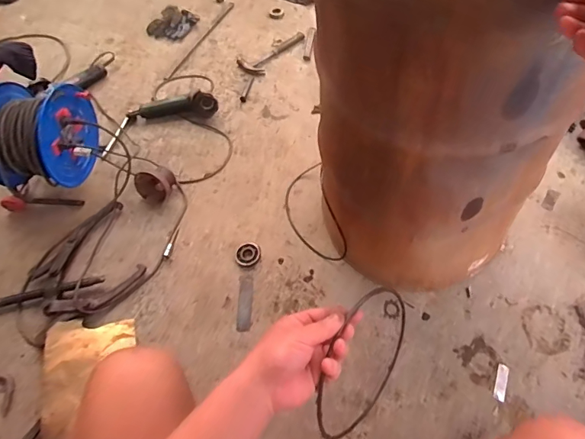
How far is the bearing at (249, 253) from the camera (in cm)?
125.7
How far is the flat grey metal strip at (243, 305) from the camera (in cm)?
118.8
